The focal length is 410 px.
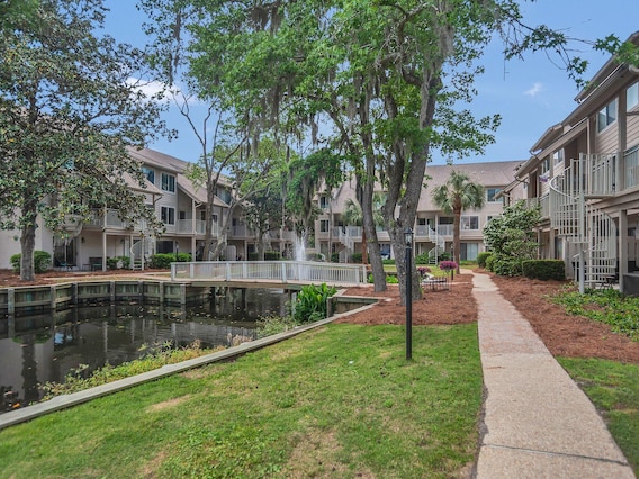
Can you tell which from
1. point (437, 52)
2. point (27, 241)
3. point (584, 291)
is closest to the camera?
point (437, 52)

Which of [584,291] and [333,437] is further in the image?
[584,291]

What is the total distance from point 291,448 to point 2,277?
23.6 meters

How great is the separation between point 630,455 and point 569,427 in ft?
1.74

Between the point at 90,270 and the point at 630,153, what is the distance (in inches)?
1091

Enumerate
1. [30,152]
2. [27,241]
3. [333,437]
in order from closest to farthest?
[333,437] < [30,152] < [27,241]

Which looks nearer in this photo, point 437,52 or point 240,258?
point 437,52

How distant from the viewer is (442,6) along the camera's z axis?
8.36 m

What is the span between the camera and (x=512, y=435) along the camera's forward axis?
350 centimetres

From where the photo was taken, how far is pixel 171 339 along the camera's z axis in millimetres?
12960

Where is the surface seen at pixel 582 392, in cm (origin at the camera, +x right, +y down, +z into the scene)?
(274, 160, 436)

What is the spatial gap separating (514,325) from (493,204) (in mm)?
32802

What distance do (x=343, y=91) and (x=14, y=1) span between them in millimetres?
9830

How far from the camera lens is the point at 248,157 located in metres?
15.2

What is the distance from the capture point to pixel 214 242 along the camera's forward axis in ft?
118

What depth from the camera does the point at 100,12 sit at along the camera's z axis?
58.4ft

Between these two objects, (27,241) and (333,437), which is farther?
(27,241)

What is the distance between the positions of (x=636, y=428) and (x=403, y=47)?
28.5 ft

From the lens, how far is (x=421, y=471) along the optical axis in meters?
3.05

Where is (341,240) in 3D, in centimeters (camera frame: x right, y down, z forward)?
(208, 5, 3966)

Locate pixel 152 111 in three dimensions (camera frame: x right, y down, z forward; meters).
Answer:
(-8.47, -6.47, 20.85)

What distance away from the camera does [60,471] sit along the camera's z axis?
330 cm

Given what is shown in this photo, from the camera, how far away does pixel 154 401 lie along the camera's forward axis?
15.7 feet
